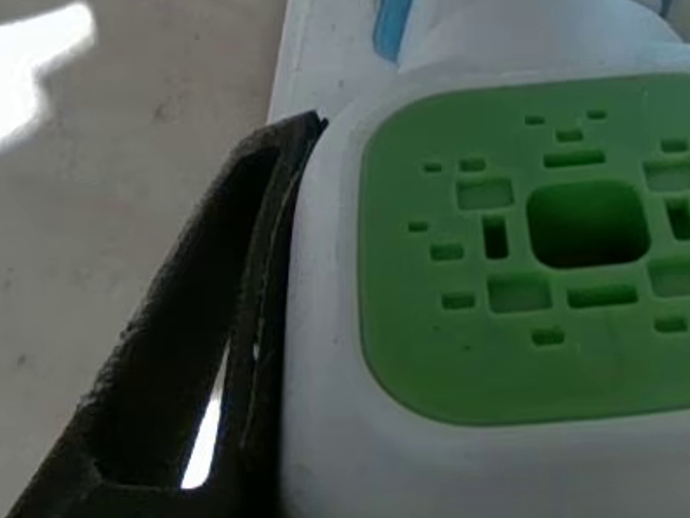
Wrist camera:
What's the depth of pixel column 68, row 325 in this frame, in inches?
8.6 inches.
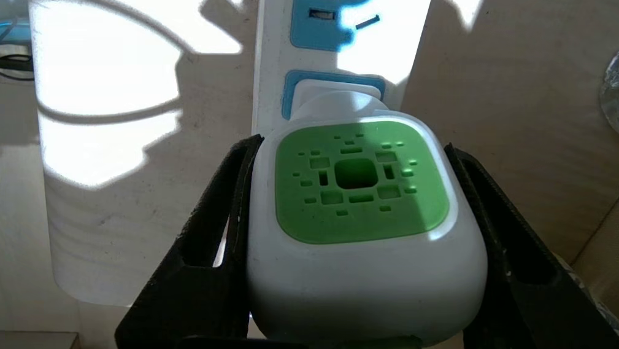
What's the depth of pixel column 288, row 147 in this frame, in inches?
3.6 inches.
